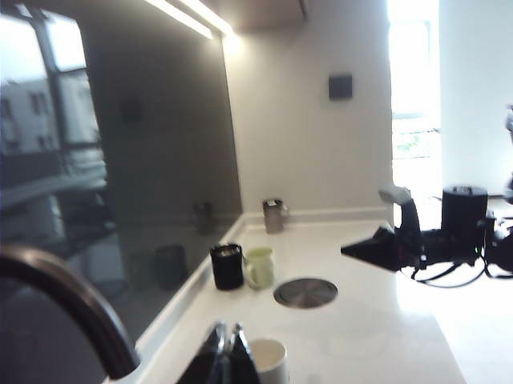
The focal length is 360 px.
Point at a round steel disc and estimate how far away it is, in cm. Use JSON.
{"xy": [304, 294], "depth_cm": 93.6}
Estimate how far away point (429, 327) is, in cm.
75.5
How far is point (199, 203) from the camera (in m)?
1.08
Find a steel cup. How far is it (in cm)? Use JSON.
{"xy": [272, 214], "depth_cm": 140.7}
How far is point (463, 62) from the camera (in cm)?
339.6
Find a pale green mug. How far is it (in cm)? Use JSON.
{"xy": [258, 266], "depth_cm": 96.8}
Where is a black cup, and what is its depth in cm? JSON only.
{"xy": [226, 266], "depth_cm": 99.4}
